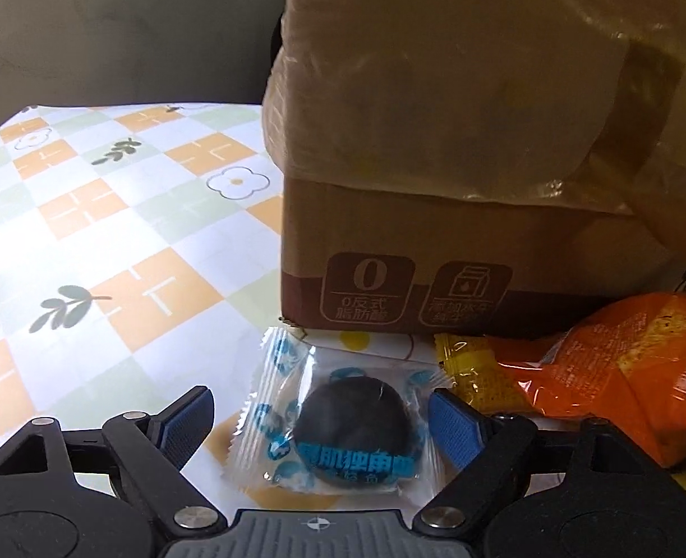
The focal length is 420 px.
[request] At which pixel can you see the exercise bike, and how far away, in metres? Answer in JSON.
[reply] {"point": null, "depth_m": null}
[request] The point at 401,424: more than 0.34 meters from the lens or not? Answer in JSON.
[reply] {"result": false}
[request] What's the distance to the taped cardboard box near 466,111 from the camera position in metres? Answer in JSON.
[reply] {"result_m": 0.121}
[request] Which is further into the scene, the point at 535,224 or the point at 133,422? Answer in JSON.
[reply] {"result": "point at 535,224"}
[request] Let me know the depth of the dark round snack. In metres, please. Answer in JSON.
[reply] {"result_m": 0.142}
